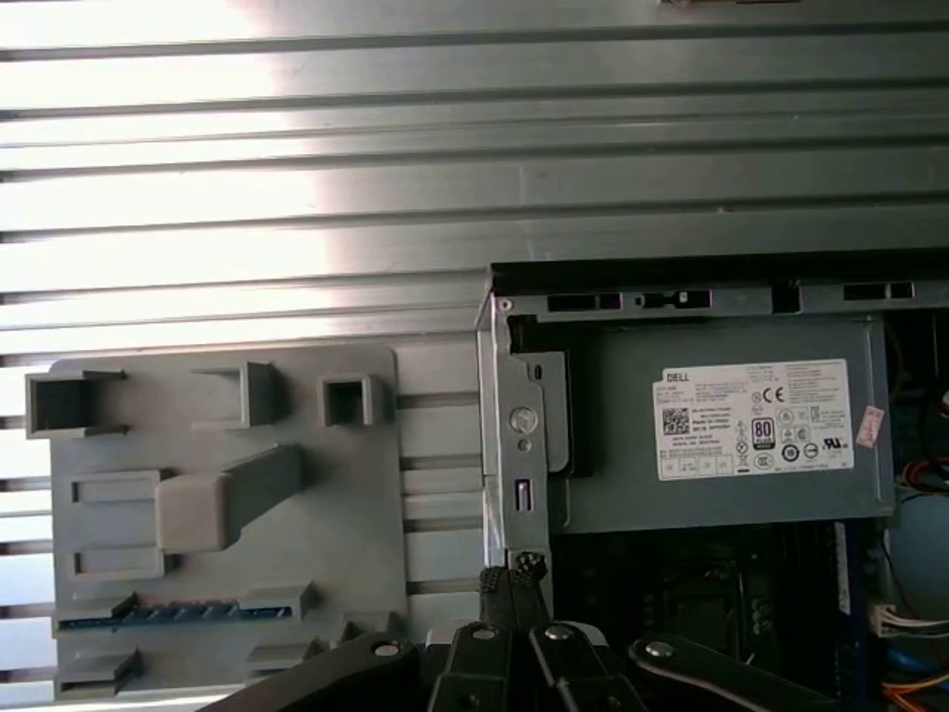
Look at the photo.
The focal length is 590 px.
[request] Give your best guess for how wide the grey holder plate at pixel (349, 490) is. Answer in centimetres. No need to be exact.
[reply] Around 22 centimetres across.
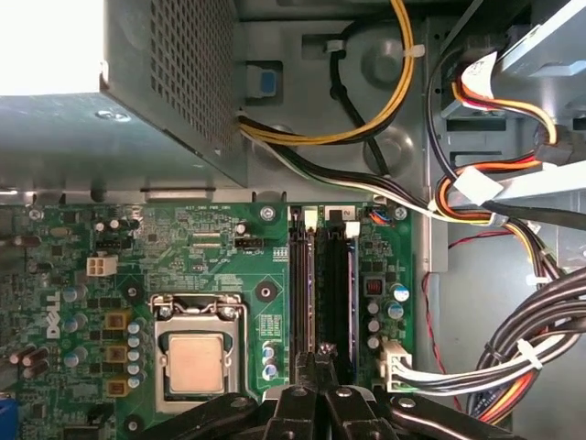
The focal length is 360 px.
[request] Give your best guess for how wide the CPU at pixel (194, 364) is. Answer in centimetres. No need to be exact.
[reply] Around 3 centimetres across.
